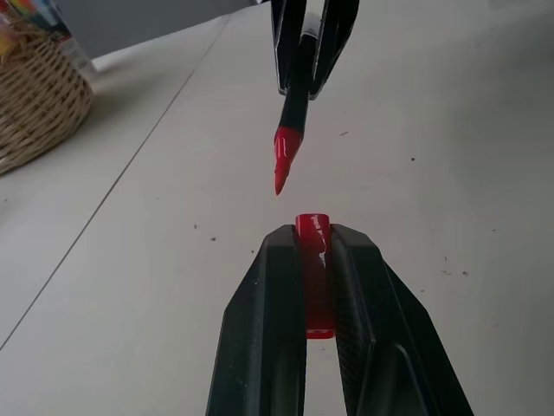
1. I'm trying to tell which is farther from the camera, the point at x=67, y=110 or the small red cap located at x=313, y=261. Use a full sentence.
Of the point at x=67, y=110 and the small red cap located at x=313, y=261, the one with the larger depth is the point at x=67, y=110.
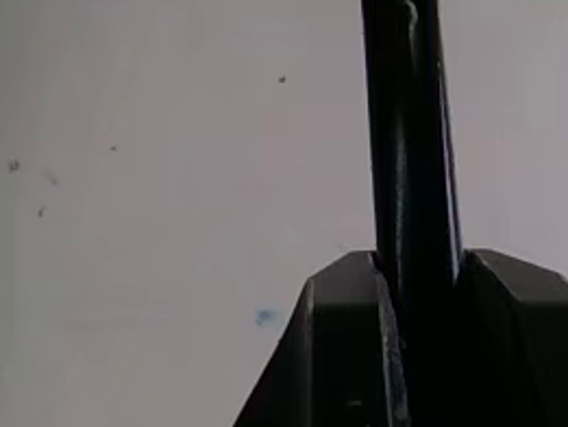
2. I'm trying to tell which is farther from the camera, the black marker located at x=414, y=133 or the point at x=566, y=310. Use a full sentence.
Of the black marker located at x=414, y=133 and the point at x=566, y=310, the one with the larger depth is the black marker located at x=414, y=133.
